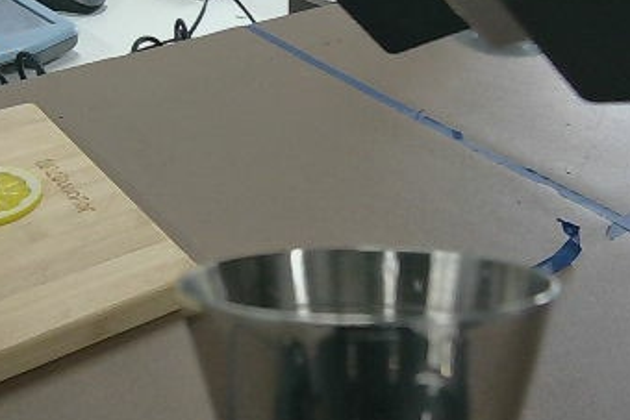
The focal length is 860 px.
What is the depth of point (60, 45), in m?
0.962
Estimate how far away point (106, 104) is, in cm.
64.1
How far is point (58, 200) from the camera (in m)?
0.491
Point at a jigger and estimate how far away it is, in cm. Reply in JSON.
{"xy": [365, 372], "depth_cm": 9.7}
